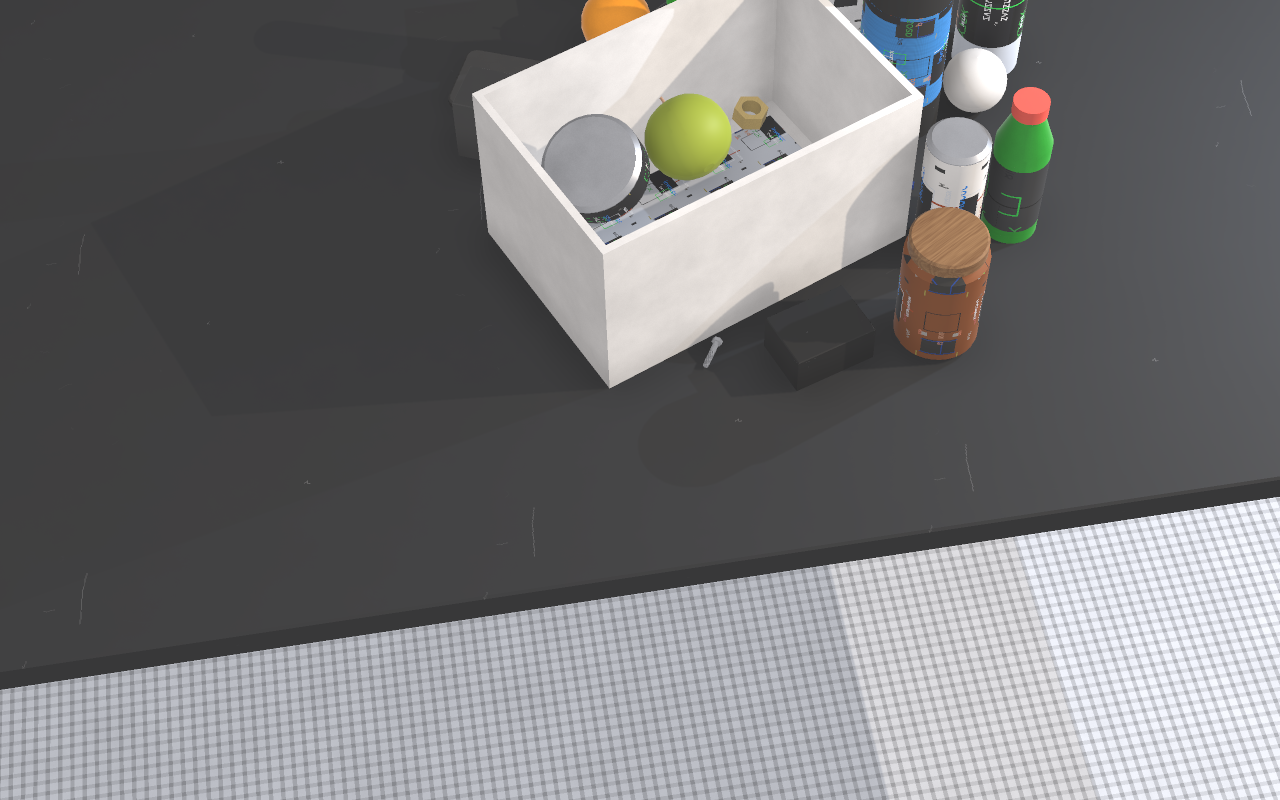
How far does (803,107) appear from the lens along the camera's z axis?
1.818 meters

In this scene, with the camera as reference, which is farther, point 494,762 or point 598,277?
point 494,762

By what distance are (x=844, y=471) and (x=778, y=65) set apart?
1.324 feet

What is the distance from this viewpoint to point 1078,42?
190.7 cm

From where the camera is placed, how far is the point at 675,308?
165.4 centimetres

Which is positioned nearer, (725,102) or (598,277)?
(598,277)

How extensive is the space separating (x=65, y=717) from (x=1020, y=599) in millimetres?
1068

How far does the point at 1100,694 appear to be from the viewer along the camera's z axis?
2250 mm

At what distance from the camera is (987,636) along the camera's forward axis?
229.5 centimetres

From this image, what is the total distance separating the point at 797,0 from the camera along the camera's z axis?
1.735 meters

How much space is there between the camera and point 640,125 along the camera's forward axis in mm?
1785

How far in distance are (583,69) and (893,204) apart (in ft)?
0.928

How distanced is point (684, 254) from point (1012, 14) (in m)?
0.429

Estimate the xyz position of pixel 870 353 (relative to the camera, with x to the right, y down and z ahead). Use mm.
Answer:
(189, -38, 1690)

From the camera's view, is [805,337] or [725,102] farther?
[725,102]

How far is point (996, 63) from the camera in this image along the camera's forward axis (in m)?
1.821

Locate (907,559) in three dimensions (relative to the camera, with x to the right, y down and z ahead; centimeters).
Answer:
(30.6, 18.3, 235.6)

